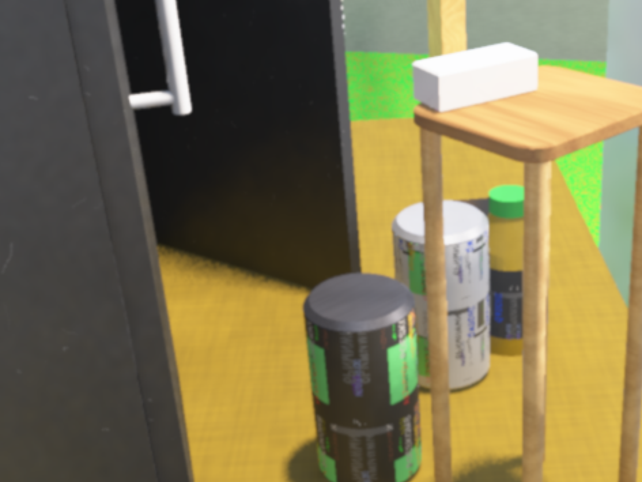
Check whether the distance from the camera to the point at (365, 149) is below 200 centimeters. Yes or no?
yes

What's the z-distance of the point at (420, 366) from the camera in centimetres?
roughly 67.9 centimeters

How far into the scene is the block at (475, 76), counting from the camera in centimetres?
roughly 45.1 centimeters

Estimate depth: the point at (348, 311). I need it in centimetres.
roughly 55.6 centimeters

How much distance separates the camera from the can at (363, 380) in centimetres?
roughly 55.7 centimeters

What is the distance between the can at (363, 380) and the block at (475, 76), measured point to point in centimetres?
roughly 19.5 centimeters

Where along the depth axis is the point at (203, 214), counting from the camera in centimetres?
roughly 88.2 centimeters

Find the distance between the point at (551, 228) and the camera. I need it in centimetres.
roughly 90.5 centimeters

